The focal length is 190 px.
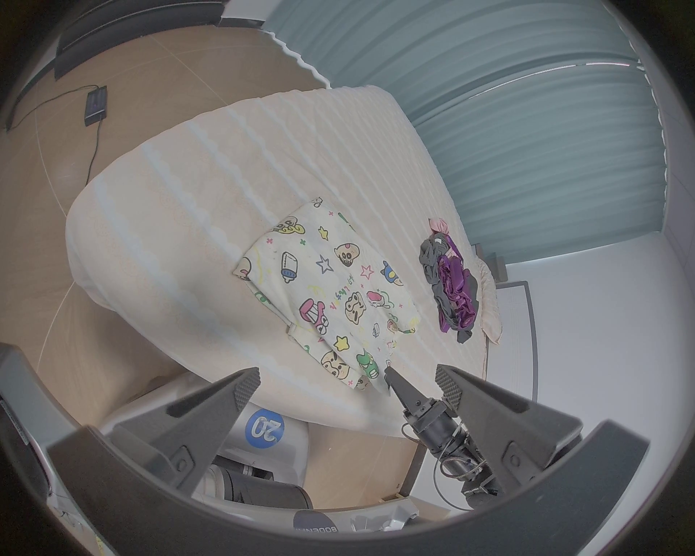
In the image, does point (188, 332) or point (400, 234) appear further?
point (400, 234)

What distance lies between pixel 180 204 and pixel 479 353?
64.09 inches

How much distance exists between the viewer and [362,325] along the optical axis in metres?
0.285

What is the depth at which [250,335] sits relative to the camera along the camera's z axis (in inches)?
7.89

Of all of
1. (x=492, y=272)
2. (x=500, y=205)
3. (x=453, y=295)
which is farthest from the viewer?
(x=492, y=272)

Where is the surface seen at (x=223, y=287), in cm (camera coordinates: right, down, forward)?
(-13.9, 1.1, 18.8)

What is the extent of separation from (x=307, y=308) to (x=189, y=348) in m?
0.141

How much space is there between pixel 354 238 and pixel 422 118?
58.02 inches

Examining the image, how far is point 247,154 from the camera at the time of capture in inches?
9.08

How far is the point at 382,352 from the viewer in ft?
0.999

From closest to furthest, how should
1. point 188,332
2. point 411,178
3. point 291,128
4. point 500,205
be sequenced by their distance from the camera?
point 188,332, point 291,128, point 411,178, point 500,205

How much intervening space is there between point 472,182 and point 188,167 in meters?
1.833

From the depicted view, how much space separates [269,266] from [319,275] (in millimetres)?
66

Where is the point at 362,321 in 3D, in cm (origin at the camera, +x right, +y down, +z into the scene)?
(2.4, 6.6, 28.6)

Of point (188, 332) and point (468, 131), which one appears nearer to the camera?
point (188, 332)

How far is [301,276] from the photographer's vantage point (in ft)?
0.756

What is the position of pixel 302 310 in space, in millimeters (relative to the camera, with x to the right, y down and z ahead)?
(-52, 38, 218)

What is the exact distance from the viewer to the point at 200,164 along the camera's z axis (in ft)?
0.595

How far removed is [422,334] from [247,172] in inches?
21.86

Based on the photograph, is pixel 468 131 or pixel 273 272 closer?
pixel 273 272

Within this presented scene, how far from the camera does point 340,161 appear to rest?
0.381m

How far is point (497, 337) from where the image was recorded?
131.3cm

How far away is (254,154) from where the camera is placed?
239 mm
